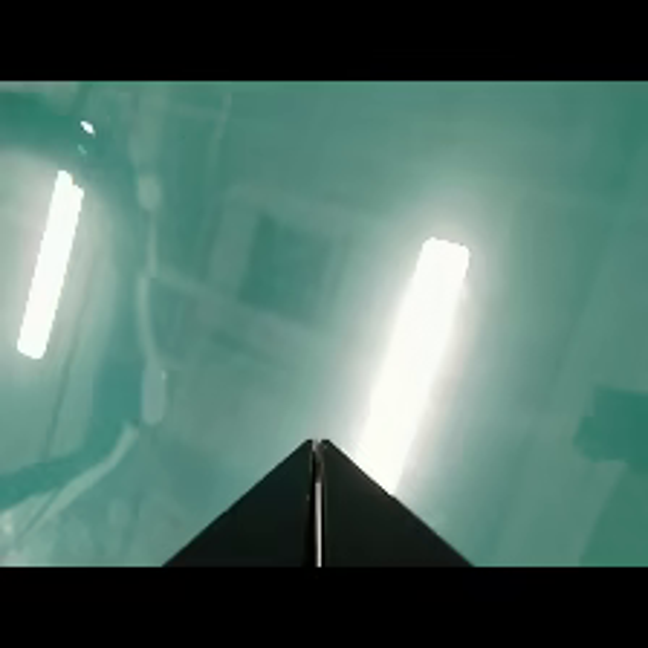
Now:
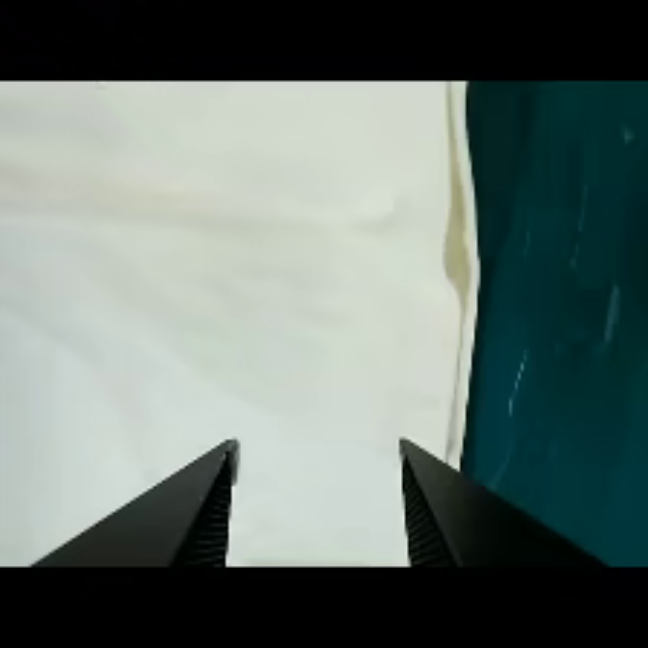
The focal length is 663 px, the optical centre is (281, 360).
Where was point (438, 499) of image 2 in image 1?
on the gripper
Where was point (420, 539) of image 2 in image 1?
on the gripper
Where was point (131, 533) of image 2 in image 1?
on the gripper
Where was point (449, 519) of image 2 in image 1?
on the gripper
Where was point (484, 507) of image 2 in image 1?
on the gripper
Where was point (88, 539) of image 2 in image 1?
on the gripper
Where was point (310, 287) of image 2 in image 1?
out of view
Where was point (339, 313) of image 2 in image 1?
out of view
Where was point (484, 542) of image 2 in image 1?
on the gripper
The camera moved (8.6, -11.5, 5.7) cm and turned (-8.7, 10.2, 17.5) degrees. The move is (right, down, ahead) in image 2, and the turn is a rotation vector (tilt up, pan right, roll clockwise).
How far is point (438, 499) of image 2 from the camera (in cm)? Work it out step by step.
Same point in image 1: it moves with the camera, so can't triangulate
Depth by eye ≈ 13.0 cm
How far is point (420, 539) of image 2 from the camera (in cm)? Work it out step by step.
Same point in image 1: it moves with the camera, so can't triangulate
Depth by eye ≈ 14.5 cm
